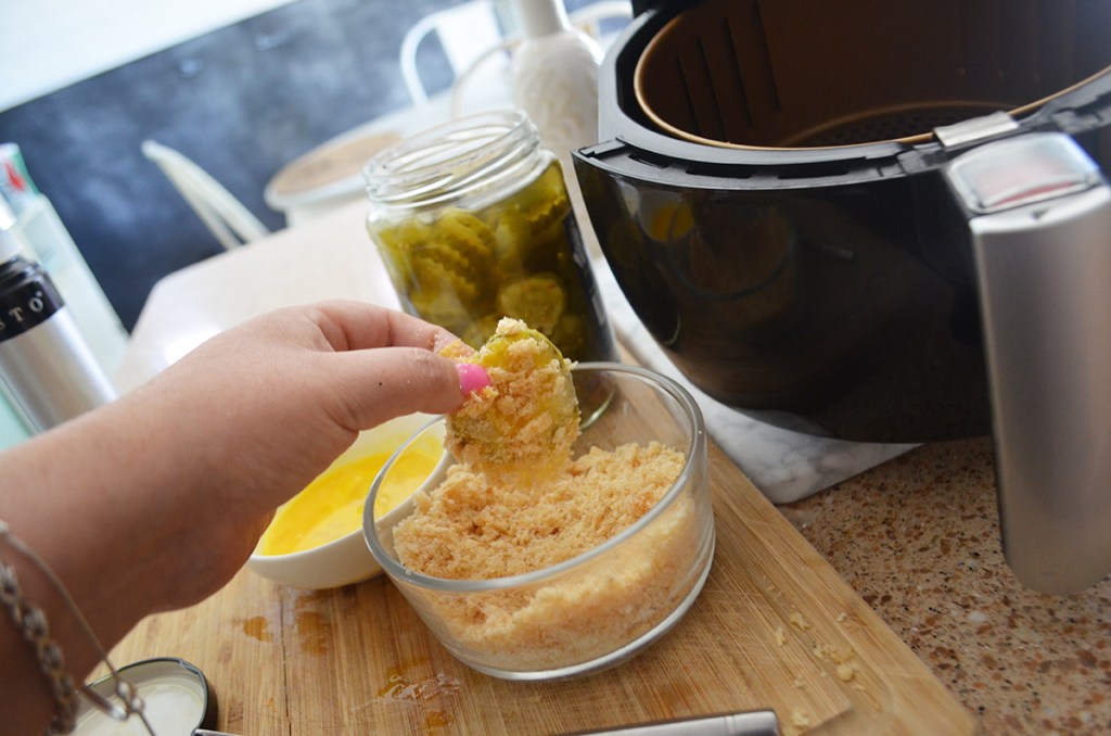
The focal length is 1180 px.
Could you tell me the width of the pickle slice in jar at pixel (518, 407) (centimeters)? Round it. Format: JSON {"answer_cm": 4}
How long is the glass jar of pickles at pixel (487, 235), measured along its longest visible side (centimeters)? Round it. Format: JSON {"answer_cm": 14}
I'm curious how wide the glass jar of pickles at pixel (487, 235) is. Measure in centimeters. Round it. Format: JSON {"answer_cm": 10}
Which would the camera see as farther away: the glass bowl at pixel (594, 580) or the glass jar of pickles at pixel (487, 235)? Format: JSON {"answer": "glass jar of pickles"}
